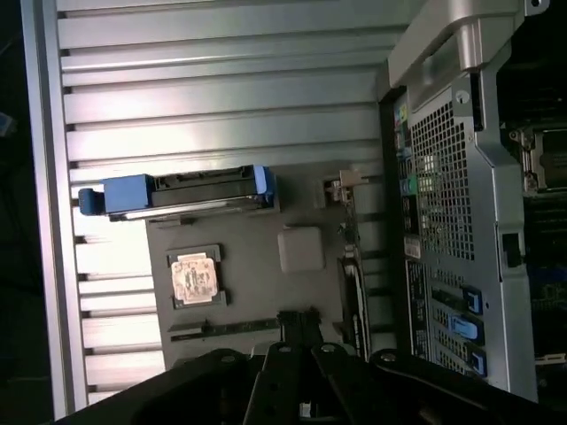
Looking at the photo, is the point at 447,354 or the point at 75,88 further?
the point at 75,88

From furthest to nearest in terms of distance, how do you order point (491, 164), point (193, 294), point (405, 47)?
point (193, 294) > point (405, 47) > point (491, 164)

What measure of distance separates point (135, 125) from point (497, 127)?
1.076 feet

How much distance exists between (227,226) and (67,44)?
25.8 centimetres

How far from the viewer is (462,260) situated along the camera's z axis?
243 mm

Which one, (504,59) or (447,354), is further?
(447,354)

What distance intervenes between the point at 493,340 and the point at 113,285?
1.127 ft

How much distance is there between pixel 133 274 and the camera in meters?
0.366

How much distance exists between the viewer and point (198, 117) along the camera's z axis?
0.366 m

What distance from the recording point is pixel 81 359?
36.6 cm

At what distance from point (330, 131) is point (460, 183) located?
0.534ft

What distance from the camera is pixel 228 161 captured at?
365mm

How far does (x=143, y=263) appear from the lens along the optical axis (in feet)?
1.195

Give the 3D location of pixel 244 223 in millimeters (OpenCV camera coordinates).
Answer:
(-39, 7, 358)

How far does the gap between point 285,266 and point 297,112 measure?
8.02 inches

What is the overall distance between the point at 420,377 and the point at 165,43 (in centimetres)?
39.1

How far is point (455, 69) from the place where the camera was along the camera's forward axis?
0.744 feet

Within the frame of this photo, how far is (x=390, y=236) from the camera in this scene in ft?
1.205

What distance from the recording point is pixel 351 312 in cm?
28.9

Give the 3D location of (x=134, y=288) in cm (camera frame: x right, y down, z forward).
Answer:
(-15.6, 7.5, 36.6)

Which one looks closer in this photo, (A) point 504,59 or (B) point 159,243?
(A) point 504,59

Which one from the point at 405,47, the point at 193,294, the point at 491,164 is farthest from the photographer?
the point at 193,294

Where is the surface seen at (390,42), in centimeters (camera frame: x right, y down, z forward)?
(11.5, -18.5, 36.8)
